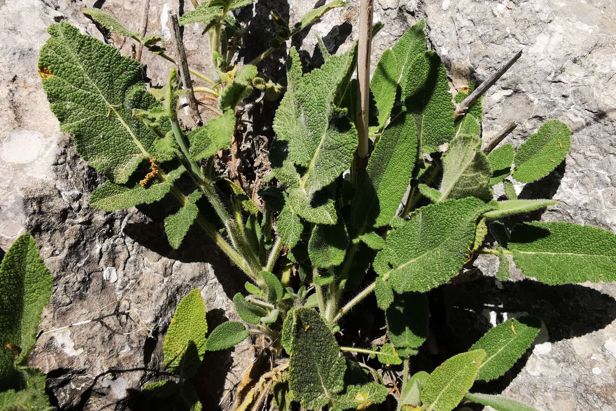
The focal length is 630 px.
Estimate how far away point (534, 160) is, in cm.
42.0
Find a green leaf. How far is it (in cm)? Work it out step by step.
Location: (97, 100)
Endpoints: (56, 25), (133, 170)
Size in pixels = √((133 - 56)² + (170 - 25)²) = 164 px
Actual size ≈ 11.3 cm
Distance from the camera = focal length · actual size / size in pixels = 630 · 11.3 / 164 = 43.4 cm
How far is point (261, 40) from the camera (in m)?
0.536
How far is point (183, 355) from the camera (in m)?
0.453
